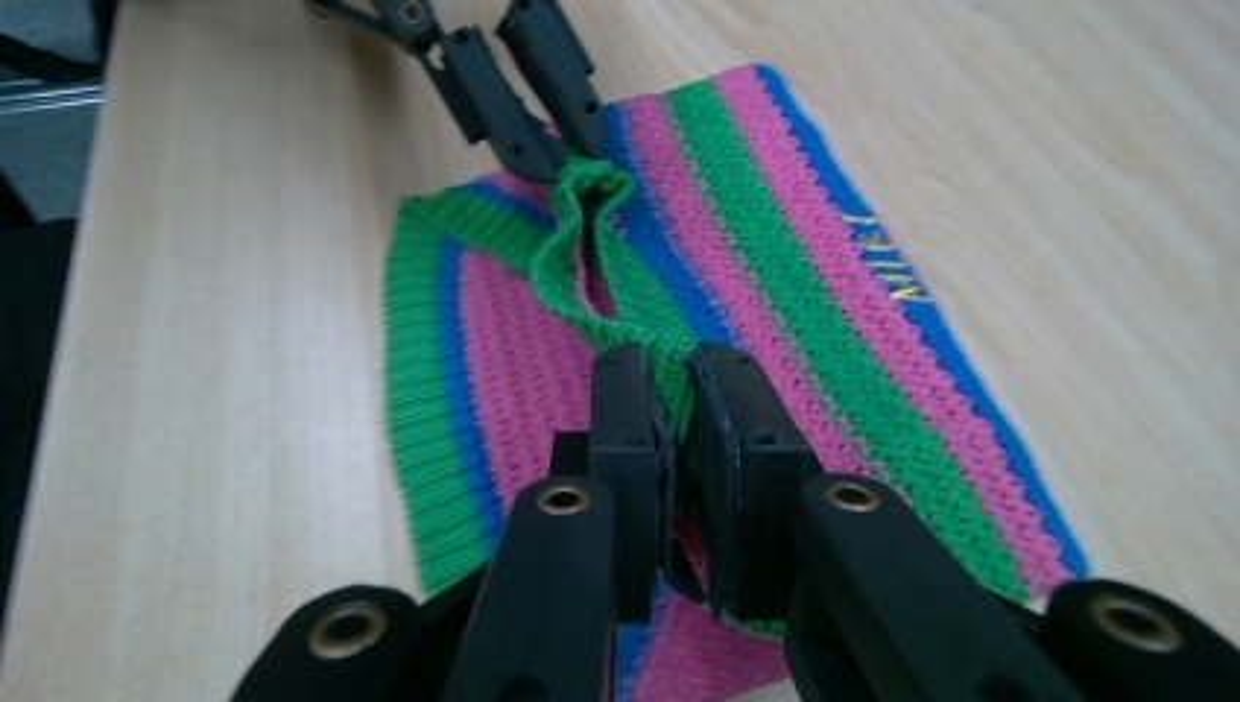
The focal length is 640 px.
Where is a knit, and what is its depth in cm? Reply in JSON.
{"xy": [735, 253], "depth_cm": 19.7}
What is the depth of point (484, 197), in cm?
20.4
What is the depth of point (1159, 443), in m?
0.178
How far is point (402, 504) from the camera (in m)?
0.161
